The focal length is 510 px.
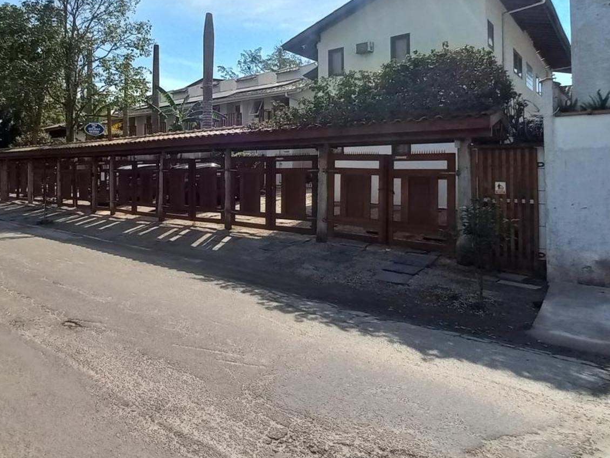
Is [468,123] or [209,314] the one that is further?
[468,123]

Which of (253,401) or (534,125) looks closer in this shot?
(253,401)

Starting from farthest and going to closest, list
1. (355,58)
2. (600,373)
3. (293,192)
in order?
(355,58) > (293,192) > (600,373)

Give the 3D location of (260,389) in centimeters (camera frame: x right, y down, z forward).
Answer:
(-41, 132, 450)

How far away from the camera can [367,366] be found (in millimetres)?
5329

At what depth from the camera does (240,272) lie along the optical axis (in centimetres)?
1003

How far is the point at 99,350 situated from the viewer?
507cm

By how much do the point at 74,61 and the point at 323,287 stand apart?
2030cm

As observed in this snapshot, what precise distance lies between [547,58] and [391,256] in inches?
829

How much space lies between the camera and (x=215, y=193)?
611 inches

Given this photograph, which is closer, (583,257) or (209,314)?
(209,314)

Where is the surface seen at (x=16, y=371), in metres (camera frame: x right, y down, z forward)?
(-2.58, 1.28, 4.40)

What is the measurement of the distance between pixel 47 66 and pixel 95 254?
15791mm

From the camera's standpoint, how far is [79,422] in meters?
3.65

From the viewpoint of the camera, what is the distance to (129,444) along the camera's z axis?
3.43m

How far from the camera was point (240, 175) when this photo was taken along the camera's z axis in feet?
46.6

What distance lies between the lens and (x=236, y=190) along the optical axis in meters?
14.7

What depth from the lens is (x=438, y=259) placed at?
413 inches

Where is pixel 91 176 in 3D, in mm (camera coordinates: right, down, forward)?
(-8360, -2039, 18921)

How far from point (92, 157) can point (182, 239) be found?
7489 mm

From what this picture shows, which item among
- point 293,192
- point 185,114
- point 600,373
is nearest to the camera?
point 600,373

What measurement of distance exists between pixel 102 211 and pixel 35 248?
24.6ft

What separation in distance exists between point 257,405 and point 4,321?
11.6 feet
